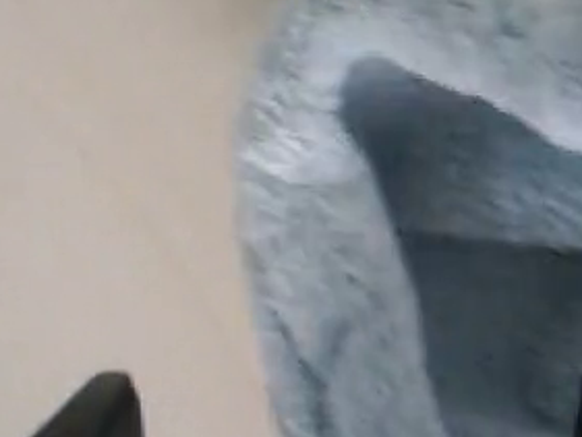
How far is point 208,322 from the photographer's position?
0.687 ft

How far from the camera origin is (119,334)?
215 millimetres

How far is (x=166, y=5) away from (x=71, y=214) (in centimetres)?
4.9

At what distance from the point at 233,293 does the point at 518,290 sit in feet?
0.231

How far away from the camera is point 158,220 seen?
201 millimetres

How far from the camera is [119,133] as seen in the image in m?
0.195

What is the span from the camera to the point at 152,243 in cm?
20.4

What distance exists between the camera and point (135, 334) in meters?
0.214

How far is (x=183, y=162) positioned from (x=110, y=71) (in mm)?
21

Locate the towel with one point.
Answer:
(527,129)

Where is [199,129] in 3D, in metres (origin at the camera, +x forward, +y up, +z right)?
(0.191, 0.017, -0.017)

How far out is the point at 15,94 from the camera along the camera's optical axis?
0.196 meters

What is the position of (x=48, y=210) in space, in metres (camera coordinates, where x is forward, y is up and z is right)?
(0.206, 0.002, -0.048)

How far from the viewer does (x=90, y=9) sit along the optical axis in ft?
0.609

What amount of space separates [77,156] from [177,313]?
38 mm
